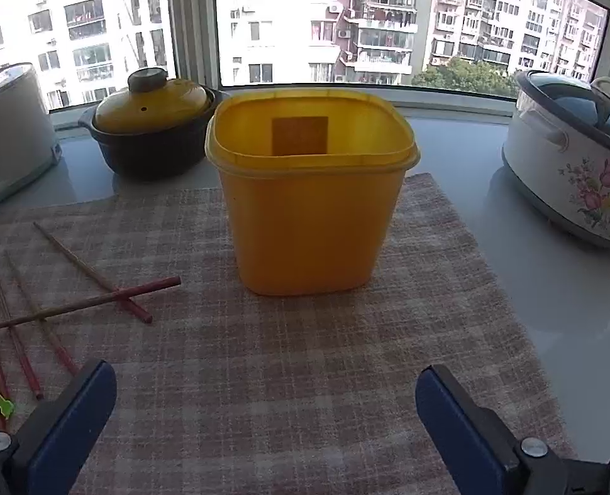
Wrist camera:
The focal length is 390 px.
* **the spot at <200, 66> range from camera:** 21.0 inches
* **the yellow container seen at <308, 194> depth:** 9.5 inches
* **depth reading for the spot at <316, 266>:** 11.8 inches
